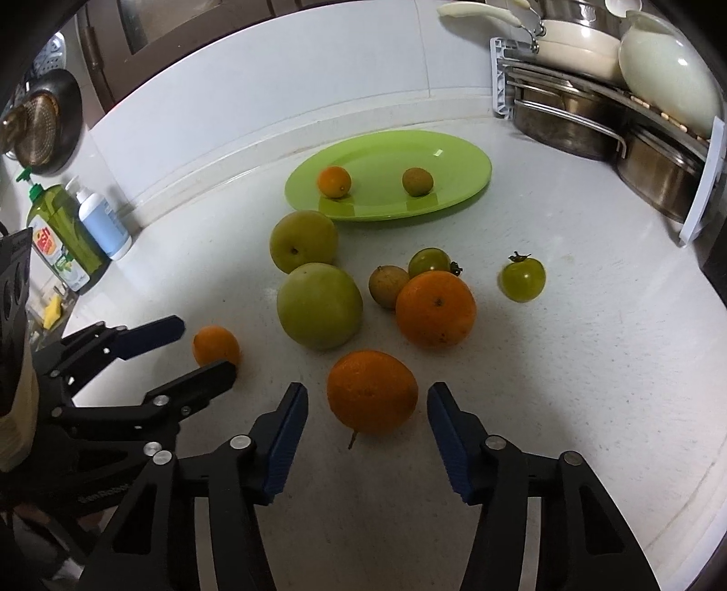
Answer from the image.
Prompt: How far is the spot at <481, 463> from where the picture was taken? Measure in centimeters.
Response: 6.7cm or so.

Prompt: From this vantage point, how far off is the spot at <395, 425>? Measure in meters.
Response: About 0.112m from the camera.

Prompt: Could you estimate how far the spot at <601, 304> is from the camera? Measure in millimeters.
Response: The depth is 146mm.

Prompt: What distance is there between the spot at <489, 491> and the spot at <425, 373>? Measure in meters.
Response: approx 0.091m

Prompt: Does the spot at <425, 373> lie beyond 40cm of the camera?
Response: No.

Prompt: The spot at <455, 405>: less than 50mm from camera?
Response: No.

